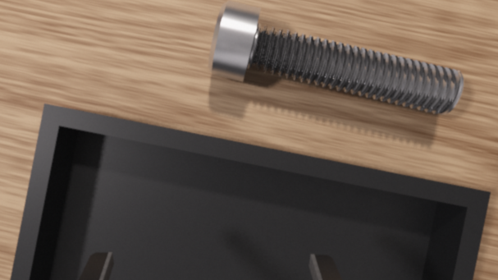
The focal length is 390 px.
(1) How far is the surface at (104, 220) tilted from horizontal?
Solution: 0 deg
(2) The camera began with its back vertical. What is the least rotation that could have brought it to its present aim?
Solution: 87 deg
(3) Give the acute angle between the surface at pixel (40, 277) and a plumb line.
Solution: 0 deg
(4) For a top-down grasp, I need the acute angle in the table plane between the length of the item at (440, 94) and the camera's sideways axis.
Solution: 14 deg
